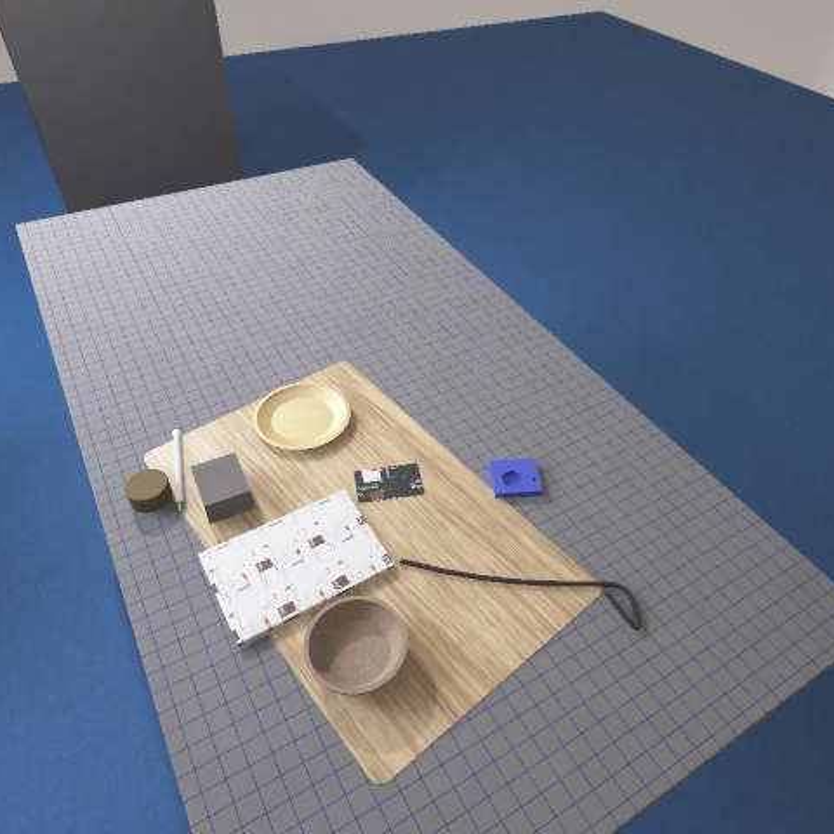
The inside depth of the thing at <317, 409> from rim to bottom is 0.8 centimetres.
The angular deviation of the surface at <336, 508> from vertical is 90°.
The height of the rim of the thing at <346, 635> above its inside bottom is 2.1 centimetres.
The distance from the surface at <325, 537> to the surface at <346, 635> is 12.7 centimetres.
